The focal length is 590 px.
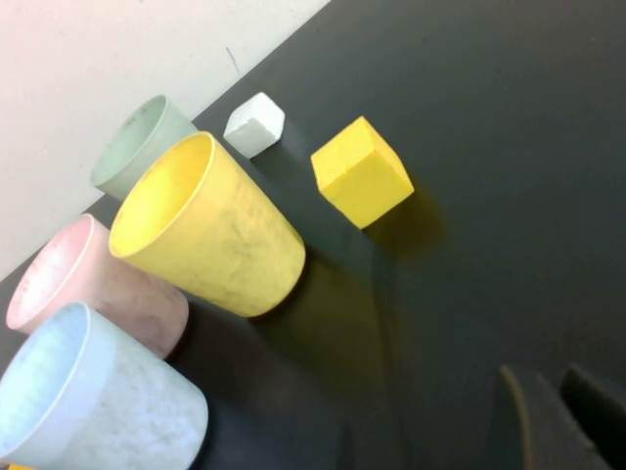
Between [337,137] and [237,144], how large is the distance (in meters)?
0.162

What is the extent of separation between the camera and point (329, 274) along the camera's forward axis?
31.5 cm

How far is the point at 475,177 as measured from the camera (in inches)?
11.12

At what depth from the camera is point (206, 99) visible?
2.006 ft

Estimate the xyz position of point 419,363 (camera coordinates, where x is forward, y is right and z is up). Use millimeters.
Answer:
(242, 46, -50)

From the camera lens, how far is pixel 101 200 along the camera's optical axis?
68.3 centimetres

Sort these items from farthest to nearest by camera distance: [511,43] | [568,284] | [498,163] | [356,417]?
[511,43], [498,163], [356,417], [568,284]

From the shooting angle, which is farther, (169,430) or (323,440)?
(169,430)

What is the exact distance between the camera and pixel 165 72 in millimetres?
591

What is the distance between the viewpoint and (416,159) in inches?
12.65

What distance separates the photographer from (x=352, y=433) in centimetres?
24.5

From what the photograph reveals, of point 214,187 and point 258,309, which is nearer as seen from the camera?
point 214,187

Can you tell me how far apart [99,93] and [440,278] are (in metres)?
0.464

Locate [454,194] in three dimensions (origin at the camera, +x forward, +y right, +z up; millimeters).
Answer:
(285, 72, 23)

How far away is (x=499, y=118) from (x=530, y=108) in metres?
0.016

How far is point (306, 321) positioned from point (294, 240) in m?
0.049

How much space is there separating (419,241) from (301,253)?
2.94 inches

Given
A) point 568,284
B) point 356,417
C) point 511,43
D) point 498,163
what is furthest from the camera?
point 511,43

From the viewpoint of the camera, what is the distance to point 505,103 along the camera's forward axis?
0.299 m

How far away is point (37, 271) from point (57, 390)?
0.106 metres

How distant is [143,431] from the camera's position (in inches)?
10.82

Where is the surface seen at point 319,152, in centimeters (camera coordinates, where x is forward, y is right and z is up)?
(31.9, 0.8, 4.9)
